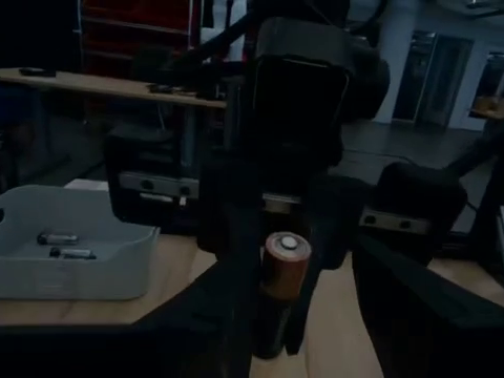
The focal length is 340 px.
Estimate the left/right move needed to align the gripper with the copper-topped battery. Left 7 mm
